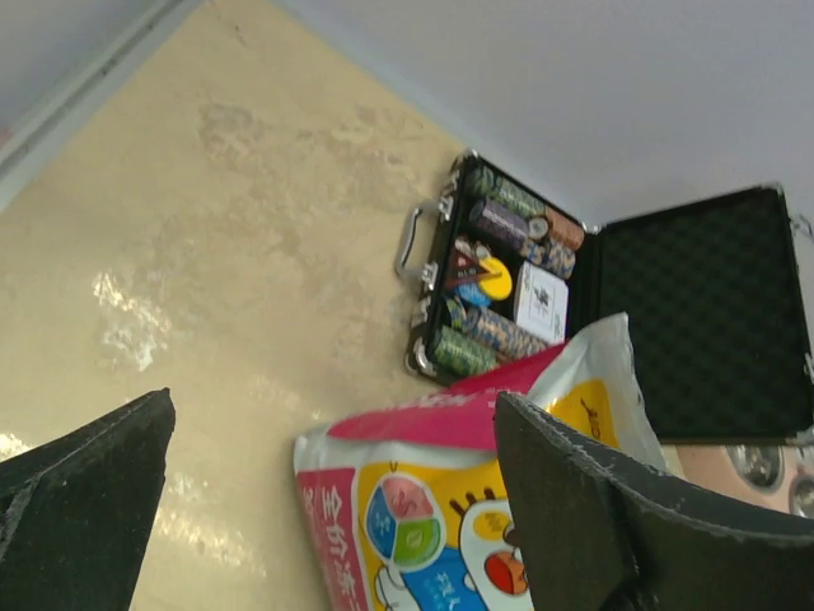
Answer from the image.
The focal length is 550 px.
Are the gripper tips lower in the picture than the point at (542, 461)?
No.
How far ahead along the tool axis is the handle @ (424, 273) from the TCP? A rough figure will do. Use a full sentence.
The along-axis distance from the fingertips to the handle @ (424, 273) works out to 0.33 metres.
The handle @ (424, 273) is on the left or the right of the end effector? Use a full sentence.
For alignment with the handle @ (424, 273), the direction of travel is right.
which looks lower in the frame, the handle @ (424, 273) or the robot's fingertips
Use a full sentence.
In the frame, the robot's fingertips appear lower than the handle @ (424, 273).
